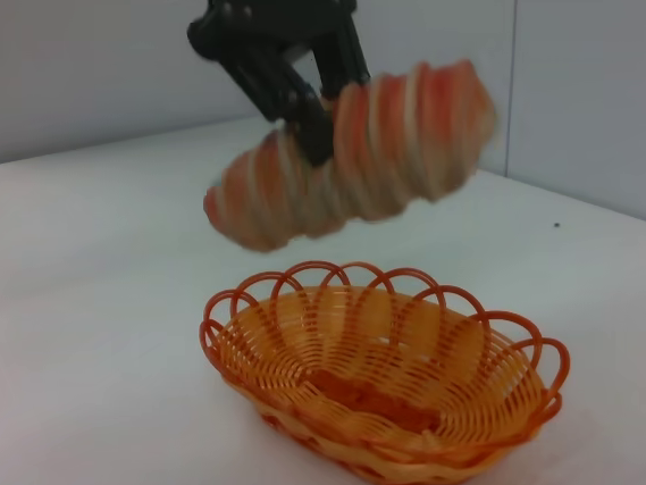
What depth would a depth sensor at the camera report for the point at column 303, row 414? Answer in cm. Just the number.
28.2
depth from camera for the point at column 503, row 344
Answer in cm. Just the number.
30.6
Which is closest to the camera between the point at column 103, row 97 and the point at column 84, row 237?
point at column 84, row 237
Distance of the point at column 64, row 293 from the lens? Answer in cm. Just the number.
48.4
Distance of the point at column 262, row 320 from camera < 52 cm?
yes
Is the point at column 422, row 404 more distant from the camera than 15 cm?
yes
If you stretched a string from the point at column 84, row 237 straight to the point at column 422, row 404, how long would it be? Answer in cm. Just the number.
36.8
